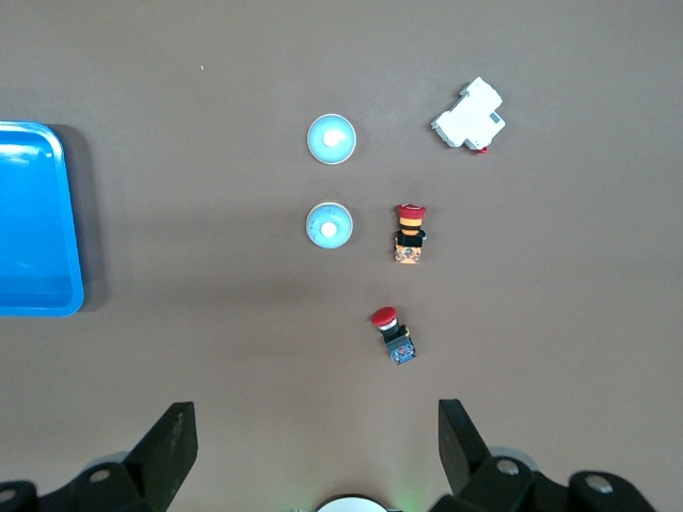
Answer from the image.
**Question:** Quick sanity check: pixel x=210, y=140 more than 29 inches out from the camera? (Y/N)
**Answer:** N.

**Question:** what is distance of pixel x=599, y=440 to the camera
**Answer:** Approx. 25.6 inches.

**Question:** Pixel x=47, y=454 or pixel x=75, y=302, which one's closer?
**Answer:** Pixel x=75, y=302.

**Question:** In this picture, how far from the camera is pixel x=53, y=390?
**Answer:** Approx. 25.3 inches.

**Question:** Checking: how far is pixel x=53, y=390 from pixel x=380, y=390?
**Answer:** Approx. 20.2 inches.

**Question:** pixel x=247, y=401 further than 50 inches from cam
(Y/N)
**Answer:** N.

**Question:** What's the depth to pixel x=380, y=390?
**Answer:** Approx. 25.0 inches.

